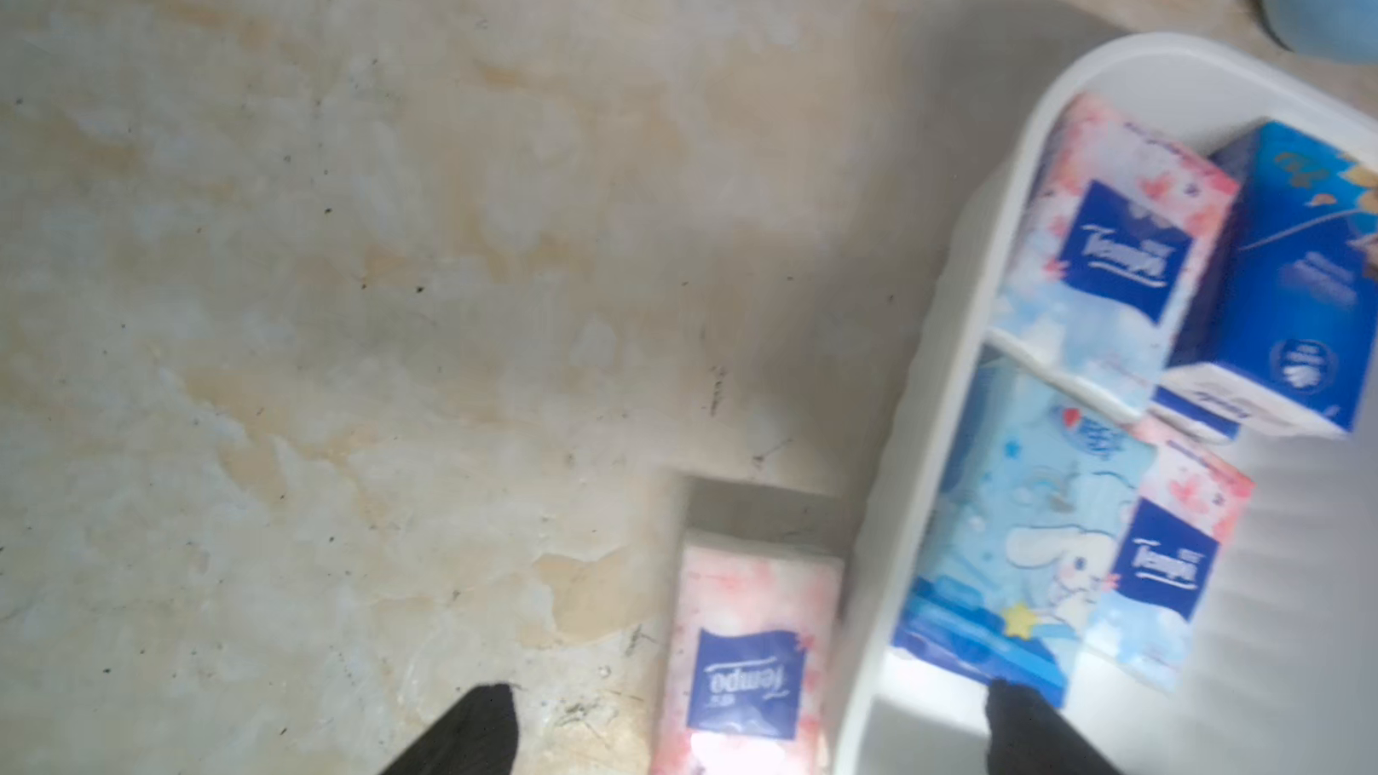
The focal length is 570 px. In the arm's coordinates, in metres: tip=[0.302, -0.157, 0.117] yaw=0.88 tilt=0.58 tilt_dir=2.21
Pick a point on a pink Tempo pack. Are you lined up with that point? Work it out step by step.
Pink Tempo pack: pixel (739, 725)
Where the gripper would land: (726, 593)
Gap right in the image ≈ 0.004 m
Gap up in the image ≈ -0.037 m
Image right, in the arm's axes = (cos(yaw), sin(yaw)) = (cos(0.88), sin(0.88)) = (0.637, 0.771)
Image up, in the arm's axes = (-sin(yaw), cos(yaw)) = (-0.771, 0.637)
Move = gap right × image right + gap up × image up = 0.004 × (0.637, 0.771) + (-0.037) × (-0.771, 0.637) = (0.031, -0.020) m
Target = tip + move = (0.302, -0.157) + (0.031, -0.020) = (0.333, -0.177) m
Distance to move = √(0.031² + (-0.020)²) = 0.037 m
Lined up (within 0.02 m)? 0.037 ≥ 0.02, so no
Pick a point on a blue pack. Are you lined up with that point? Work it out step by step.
Blue pack: pixel (1040, 484)
Where the gripper would land: (726, 593)
Gap right in the image ≈ 0.078 m
Gap up in the image ≈ 0.031 m
Image right, in the arm's axes = (cos(yaw), sin(yaw)) = (cos(0.88), sin(0.88)) = (0.637, 0.771)
Image up, in the arm's axes = (-sin(yaw), cos(yaw)) = (-0.771, 0.637)
Move = gap right × image right + gap up × image up = 0.078 × (0.637, 0.771) + 0.031 × (-0.771, 0.637) = (0.026, 0.080) m
Target = tip + move = (0.302, -0.157) + (0.026, 0.080) = (0.328, -0.077) m
Distance to move = √(0.026² + 0.080²) = 0.084 m
Lined up (within 0.02 m)? 0.084 ≥ 0.02, so no
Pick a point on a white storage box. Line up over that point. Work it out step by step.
White storage box: pixel (1284, 757)
Where the gripper would land: (726, 593)
Gap right in the image ≈ 0.180 m
Gap up in the image ≈ -0.055 m
Image right, in the arm's axes = (cos(yaw), sin(yaw)) = (cos(0.88), sin(0.88)) = (0.637, 0.771)
Image up, in the arm's axes = (-sin(yaw), cos(yaw)) = (-0.771, 0.637)
Move = gap right × image right + gap up × image up = 0.180 × (0.637, 0.771) + (-0.055) × (-0.771, 0.637) = (0.157, 0.104) m
Target = tip + move = (0.302, -0.157) + (0.157, 0.104) = (0.459, -0.053) m
Distance to move = √(0.157² + 0.104²) = 0.188 m
Already lined up (within 0.02 m)? 0.188 ≥ 0.02, so no
